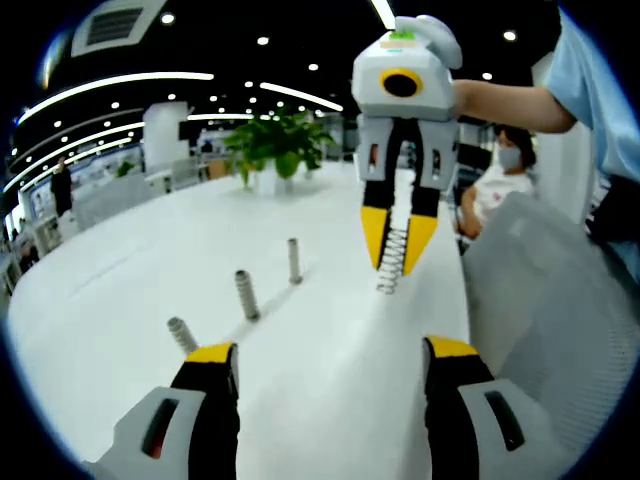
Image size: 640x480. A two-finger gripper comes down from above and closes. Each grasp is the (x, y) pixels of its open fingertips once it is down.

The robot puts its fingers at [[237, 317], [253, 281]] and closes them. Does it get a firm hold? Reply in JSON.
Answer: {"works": true}

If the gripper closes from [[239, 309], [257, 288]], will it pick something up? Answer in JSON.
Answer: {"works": true}

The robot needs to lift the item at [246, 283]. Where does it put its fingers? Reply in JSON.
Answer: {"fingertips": [[225, 291], [271, 305]]}

